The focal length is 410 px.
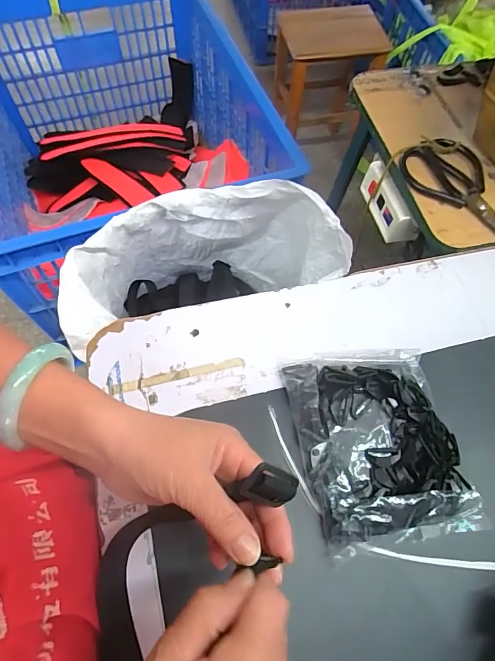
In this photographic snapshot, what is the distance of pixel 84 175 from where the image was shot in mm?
1175

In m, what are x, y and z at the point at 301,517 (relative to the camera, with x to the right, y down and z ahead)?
(0.048, 0.167, 0.369)

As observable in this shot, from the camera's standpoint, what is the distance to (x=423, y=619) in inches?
12.89

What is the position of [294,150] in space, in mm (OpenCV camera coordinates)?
(89, -341, 782)

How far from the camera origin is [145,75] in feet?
4.030

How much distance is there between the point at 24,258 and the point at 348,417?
2.004 ft

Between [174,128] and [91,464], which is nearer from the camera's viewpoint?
[91,464]

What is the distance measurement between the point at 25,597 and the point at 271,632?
0.522ft

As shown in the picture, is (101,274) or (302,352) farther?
(101,274)

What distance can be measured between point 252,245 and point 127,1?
0.876 meters

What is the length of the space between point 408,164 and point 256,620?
1.769ft

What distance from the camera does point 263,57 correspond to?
5.926 feet

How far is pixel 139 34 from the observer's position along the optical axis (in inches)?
44.40

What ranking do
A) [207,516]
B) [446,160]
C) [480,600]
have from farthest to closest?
1. [446,160]
2. [480,600]
3. [207,516]

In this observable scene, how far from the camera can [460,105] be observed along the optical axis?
1.988ft

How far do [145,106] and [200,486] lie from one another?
53.36 inches

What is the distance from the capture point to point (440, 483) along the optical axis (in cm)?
35.0

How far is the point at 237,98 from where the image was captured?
0.979m

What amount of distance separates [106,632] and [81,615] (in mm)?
27

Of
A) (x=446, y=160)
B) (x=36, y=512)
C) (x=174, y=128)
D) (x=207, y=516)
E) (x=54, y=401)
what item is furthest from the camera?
(x=174, y=128)

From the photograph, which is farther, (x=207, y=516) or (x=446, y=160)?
(x=446, y=160)

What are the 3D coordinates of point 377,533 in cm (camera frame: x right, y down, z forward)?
(10.7, 16.7, 34.1)

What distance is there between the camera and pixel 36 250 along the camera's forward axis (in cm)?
71.0
